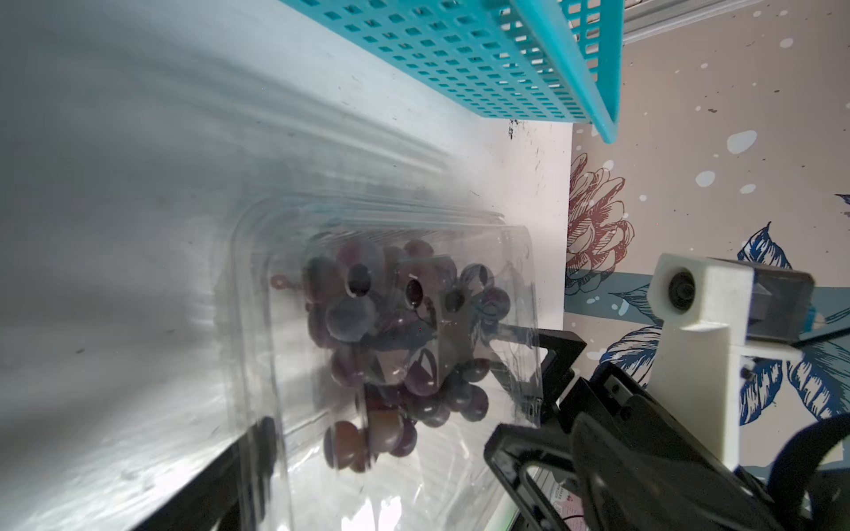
Approach-axis distance from fingertips to the teal basket at <527, 59>, please. No need to be exact. 0.10m
Work out how much the end effector should move sideways and vertically to point at the teal basket at <527, 59>. No need to be exact. 0.05m to the right / 0.10m up
